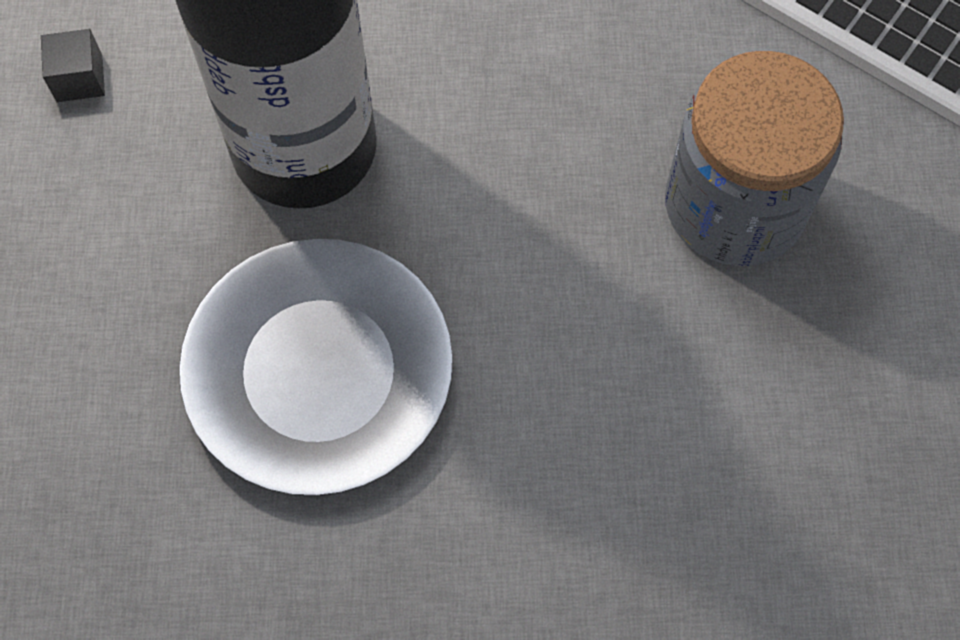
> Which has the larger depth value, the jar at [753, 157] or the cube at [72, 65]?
The more distant is the cube.
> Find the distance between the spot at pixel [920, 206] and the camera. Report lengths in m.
The spot at pixel [920, 206] sits about 0.828 metres away.
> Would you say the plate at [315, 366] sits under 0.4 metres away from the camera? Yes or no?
no
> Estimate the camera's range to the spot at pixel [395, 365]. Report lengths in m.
I'd say 0.787 metres.
